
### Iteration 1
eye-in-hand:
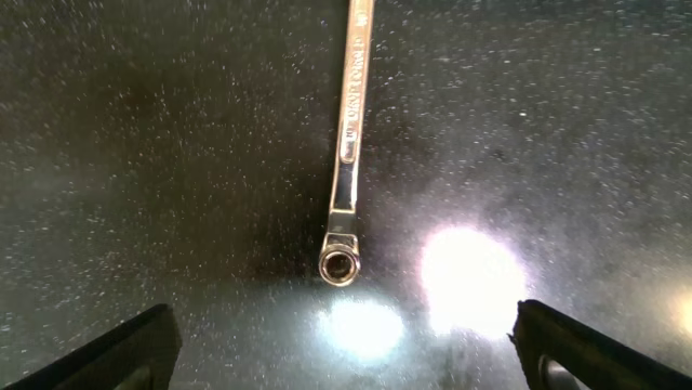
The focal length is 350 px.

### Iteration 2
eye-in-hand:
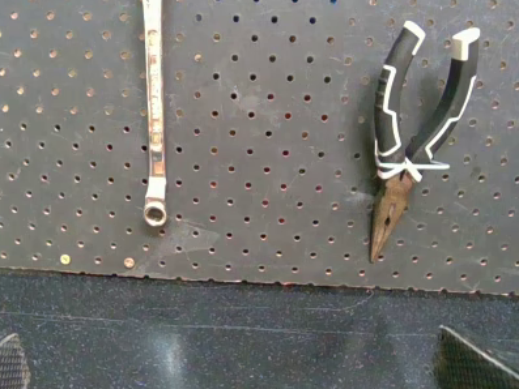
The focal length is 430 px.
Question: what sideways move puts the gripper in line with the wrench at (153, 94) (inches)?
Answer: left by 2.4 in

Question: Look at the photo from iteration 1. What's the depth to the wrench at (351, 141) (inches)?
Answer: 6.8 in

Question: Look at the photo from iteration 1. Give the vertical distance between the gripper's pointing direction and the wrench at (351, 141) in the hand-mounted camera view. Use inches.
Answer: up by 0.9 in

